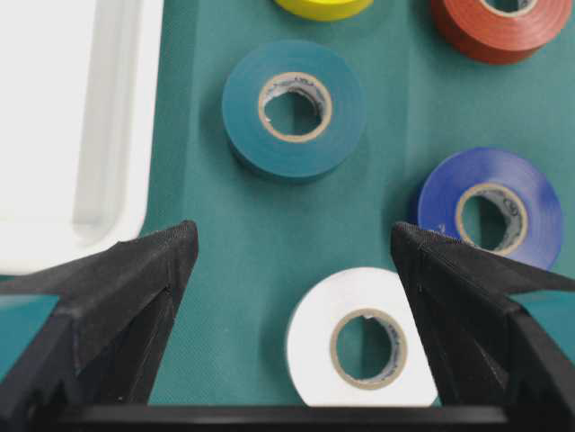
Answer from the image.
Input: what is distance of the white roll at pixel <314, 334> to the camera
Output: Its depth is about 26.8 centimeters.
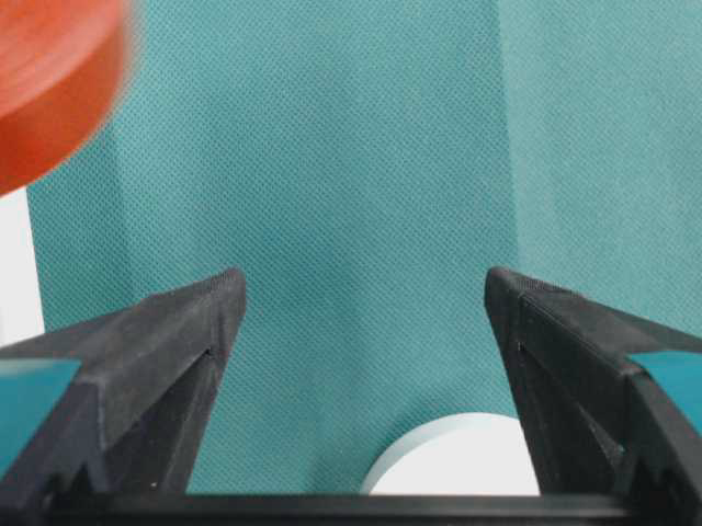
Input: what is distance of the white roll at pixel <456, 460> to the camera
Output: Its depth is about 19.2 centimeters.
